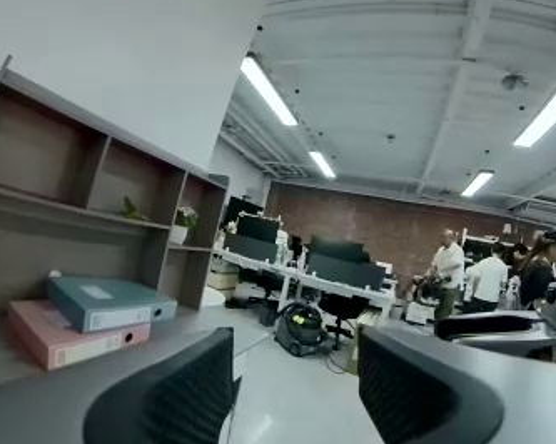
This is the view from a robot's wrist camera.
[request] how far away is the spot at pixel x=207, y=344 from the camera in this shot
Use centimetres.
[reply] 8 cm
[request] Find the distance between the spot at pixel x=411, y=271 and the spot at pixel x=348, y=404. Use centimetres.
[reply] 364 cm
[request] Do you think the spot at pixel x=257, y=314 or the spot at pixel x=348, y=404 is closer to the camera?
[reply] The spot at pixel x=348, y=404
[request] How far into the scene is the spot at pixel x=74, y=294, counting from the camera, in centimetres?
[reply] 54 cm
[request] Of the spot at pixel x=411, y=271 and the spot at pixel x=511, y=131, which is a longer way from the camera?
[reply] The spot at pixel x=411, y=271
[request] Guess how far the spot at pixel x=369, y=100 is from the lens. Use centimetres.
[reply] 267 cm
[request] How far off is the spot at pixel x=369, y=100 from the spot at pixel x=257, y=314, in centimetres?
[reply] 304 cm
